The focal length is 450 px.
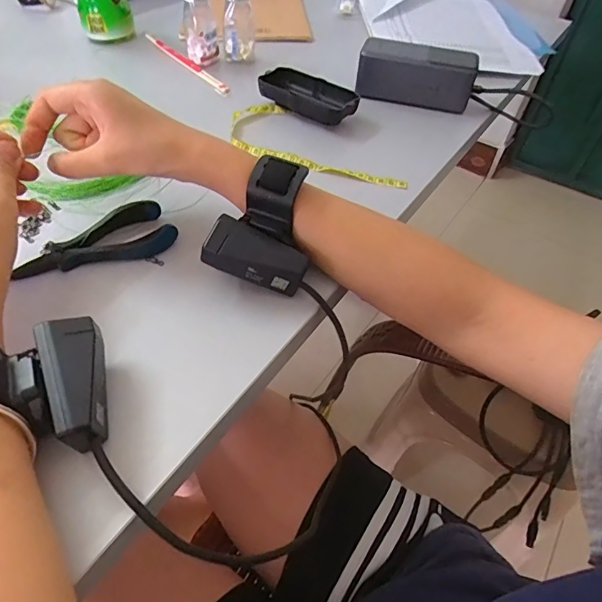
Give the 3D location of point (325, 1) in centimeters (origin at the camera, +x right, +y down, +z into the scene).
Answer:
(3.8, -46.3, 69.5)

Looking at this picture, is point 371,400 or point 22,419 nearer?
point 22,419

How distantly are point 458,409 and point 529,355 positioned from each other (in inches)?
14.86

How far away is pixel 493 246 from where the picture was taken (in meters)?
1.418

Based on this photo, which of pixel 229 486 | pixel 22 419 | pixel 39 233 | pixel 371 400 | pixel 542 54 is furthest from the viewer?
pixel 371 400

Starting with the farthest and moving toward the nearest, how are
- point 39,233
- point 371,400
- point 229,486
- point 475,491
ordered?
point 371,400 → point 475,491 → point 229,486 → point 39,233

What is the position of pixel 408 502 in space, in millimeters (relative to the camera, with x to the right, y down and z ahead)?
(120, 225, 502)

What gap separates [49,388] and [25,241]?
0.557 feet

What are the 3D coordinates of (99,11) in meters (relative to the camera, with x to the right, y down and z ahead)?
(-0.248, -0.357, 0.553)

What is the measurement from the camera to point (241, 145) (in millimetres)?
432

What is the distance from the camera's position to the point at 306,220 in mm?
312

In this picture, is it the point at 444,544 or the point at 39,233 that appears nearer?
the point at 39,233

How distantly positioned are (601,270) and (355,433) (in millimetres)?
841

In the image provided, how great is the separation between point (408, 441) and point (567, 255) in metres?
0.910

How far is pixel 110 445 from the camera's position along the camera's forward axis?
246mm

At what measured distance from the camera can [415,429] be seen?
700 millimetres

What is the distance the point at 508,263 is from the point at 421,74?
1.105m

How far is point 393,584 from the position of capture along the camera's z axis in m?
0.387

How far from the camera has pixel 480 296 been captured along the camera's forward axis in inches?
11.65

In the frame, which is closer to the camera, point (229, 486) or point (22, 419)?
point (22, 419)

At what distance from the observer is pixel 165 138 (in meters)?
0.298

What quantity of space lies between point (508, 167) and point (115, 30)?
1192mm

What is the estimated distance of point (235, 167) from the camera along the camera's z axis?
1.016 ft
